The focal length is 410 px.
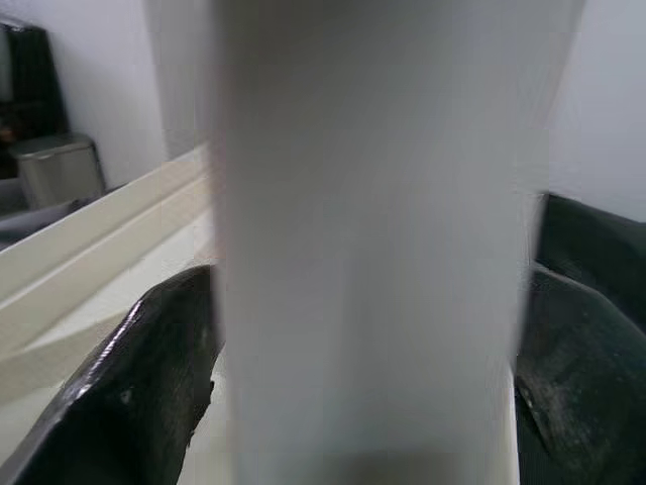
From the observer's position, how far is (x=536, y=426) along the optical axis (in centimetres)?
7.1

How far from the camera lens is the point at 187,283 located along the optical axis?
0.239 feet

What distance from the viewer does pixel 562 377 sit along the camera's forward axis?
0.07 meters

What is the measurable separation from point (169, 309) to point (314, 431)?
0.03 metres

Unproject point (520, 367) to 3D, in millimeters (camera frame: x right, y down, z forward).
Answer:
(36, 23, 74)

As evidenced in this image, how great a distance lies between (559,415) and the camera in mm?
66

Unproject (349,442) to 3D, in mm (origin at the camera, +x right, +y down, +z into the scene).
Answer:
(4, 31, 61)

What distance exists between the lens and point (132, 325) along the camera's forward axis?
64 mm

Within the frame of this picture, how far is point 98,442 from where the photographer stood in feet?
0.18

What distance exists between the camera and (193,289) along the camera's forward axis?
7.3cm

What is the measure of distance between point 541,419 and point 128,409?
6.6 cm

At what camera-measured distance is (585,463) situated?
0.06 metres

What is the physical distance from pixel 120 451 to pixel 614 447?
0.07 metres

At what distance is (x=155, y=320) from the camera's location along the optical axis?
0.07 metres

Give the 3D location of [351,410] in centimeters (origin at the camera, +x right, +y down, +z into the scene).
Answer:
(0.4, 2.6, 6.1)
